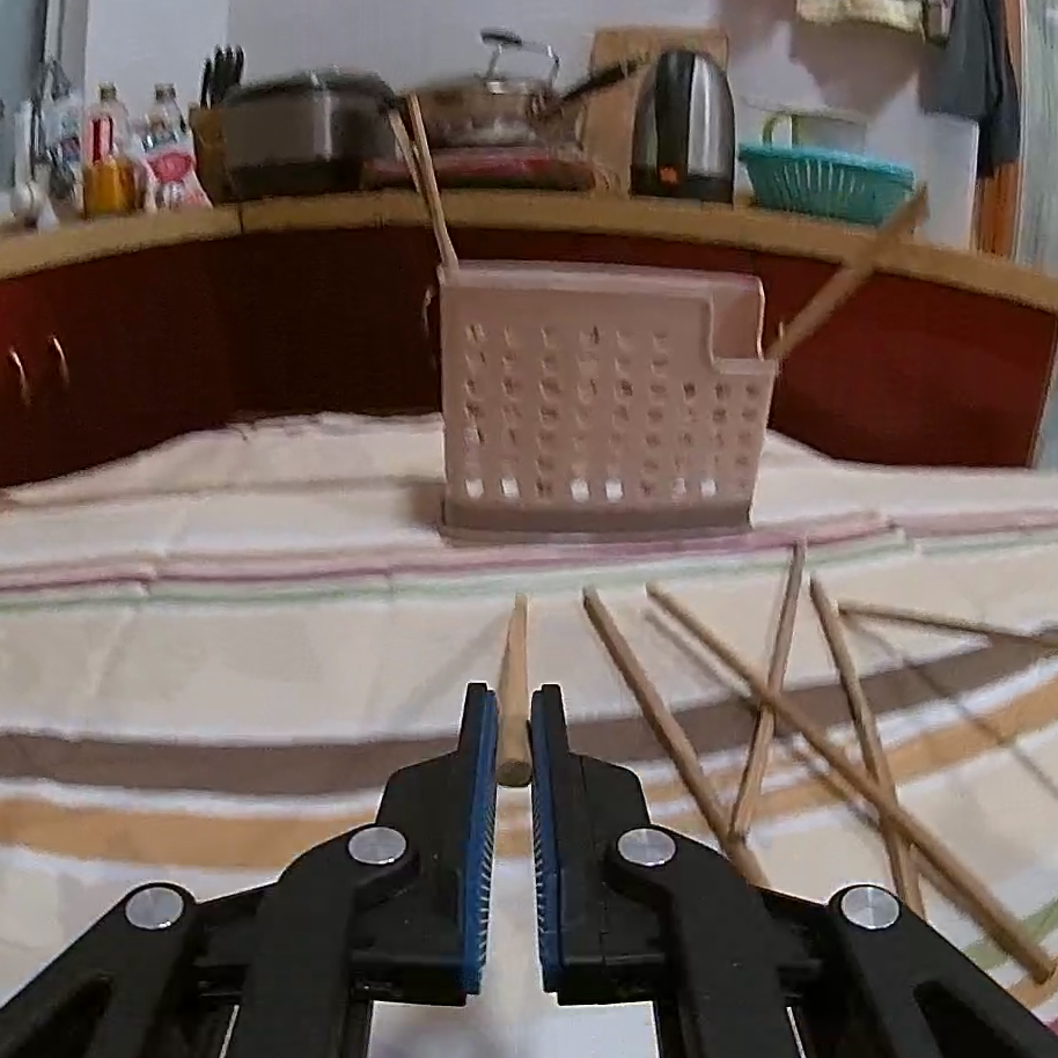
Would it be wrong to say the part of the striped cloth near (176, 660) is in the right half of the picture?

yes

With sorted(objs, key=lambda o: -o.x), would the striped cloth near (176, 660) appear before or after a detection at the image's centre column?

after

